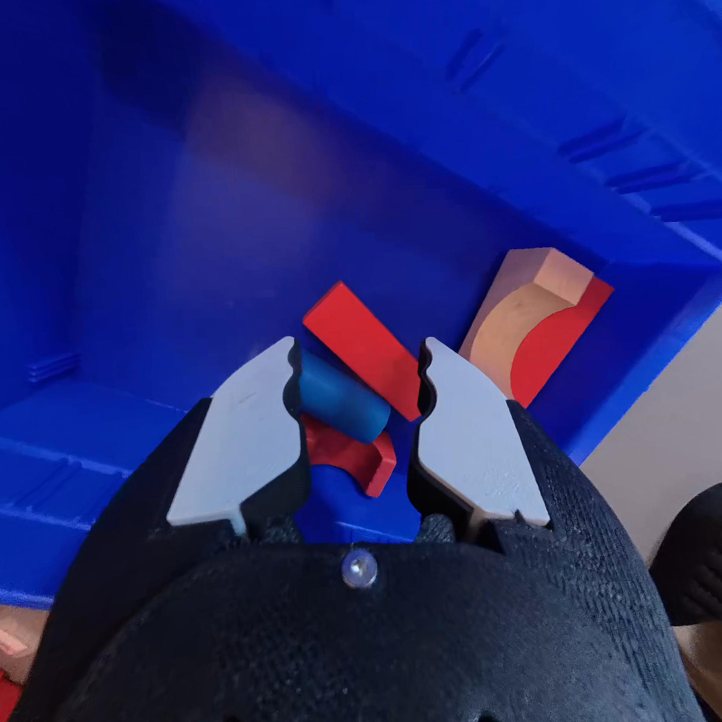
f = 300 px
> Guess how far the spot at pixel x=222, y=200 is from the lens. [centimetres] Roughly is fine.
Roughly 15 centimetres.
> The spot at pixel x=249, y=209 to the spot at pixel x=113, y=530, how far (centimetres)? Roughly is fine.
Roughly 14 centimetres.
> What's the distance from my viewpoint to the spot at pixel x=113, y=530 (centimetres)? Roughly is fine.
Roughly 6 centimetres.
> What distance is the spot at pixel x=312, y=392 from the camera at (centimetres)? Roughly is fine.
Roughly 16 centimetres.
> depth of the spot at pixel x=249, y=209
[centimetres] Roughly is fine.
Roughly 15 centimetres.
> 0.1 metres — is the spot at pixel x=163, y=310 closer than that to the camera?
Nope.
